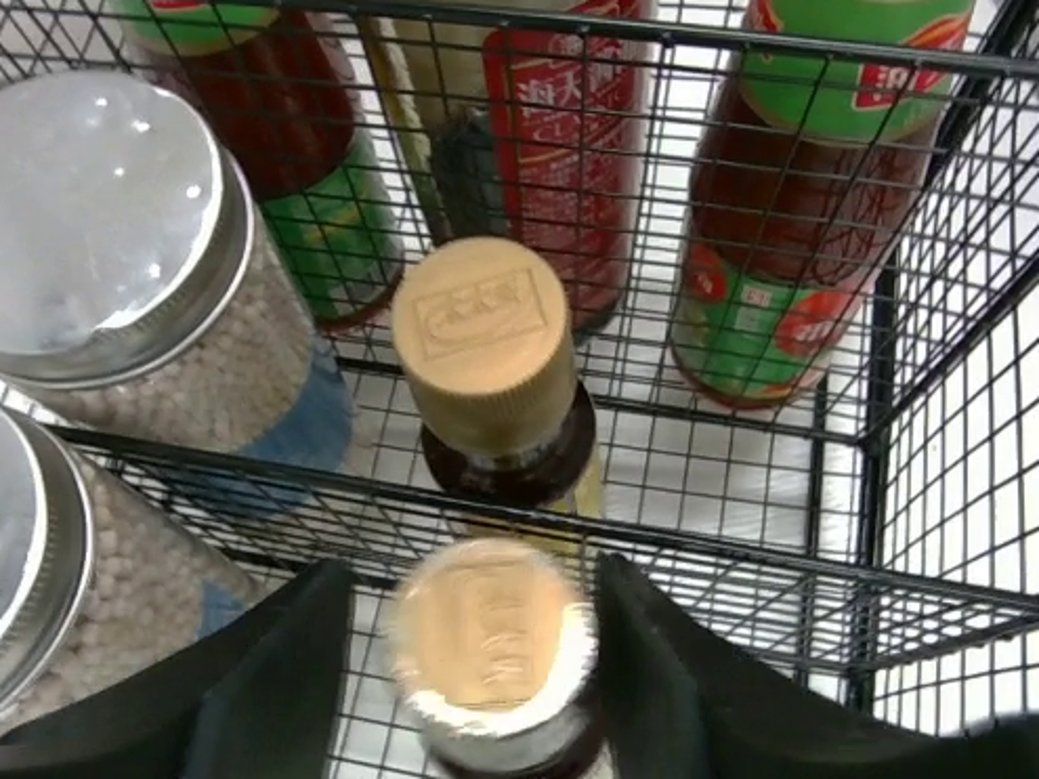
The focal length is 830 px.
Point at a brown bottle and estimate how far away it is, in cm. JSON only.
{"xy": [817, 145], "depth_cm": 15.9}
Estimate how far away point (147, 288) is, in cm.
13.5
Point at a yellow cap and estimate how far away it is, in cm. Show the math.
Location: (481, 322)
Edges: (471, 240), (495, 455)
Apparent size = √((495 - 471)² + (455 - 240)²) = 216 px
Physical size ≈ 3.5 cm
Depth = focal length · physical size / apparent size = 830 · 3.5 / 216 = 13.4 cm
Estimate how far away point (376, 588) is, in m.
0.291
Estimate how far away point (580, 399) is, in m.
0.164
